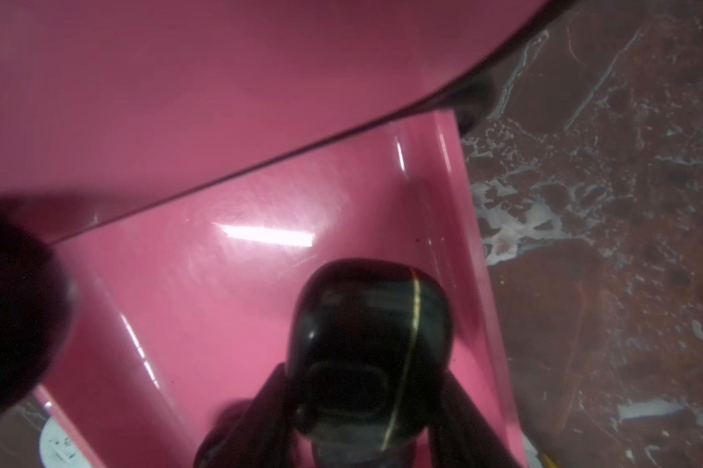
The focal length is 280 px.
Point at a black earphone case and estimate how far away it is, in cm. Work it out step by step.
Location: (372, 337)
Edge pixels: (287, 356), (444, 375)
Apparent size = √((444 - 287)² + (375 - 356)²) = 158 px
True size ≈ 4.0 cm
Depth = focal length · true size / apparent size = 280 · 4.0 / 158 = 7.1 cm
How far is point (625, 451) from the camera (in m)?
0.16
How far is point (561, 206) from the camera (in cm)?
16.7
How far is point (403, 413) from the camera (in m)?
0.07
